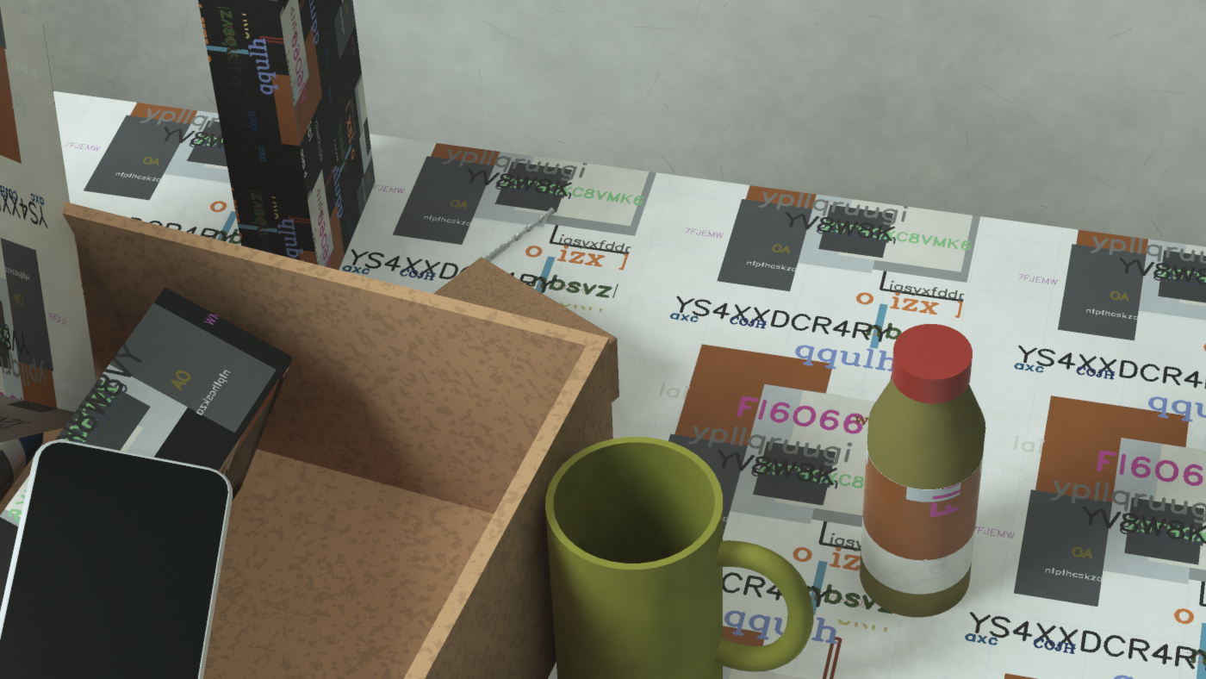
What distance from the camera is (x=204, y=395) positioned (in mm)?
1023

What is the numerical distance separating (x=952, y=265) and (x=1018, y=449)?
0.388 feet

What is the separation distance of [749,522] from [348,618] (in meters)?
0.17

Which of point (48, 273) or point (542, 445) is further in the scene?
point (48, 273)

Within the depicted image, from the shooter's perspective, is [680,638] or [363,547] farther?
[363,547]

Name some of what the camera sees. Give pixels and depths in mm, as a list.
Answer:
- mug [659,598]: 963 mm

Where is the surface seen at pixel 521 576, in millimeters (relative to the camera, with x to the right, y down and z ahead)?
(-31, 89, 978)

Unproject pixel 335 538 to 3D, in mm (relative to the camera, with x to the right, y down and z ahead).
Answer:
(-113, 84, 1100)

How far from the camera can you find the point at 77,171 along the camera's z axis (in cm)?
127.8

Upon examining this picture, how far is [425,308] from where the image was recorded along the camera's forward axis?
1.03 metres

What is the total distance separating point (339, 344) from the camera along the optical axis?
3.500ft

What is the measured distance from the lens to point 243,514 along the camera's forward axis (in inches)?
43.72

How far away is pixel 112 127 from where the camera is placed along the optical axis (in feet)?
4.27

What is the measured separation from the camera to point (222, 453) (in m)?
1.01

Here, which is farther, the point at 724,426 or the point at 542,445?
the point at 724,426

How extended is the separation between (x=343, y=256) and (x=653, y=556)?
265 millimetres

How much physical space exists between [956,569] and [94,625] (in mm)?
345

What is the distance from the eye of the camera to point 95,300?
1108mm
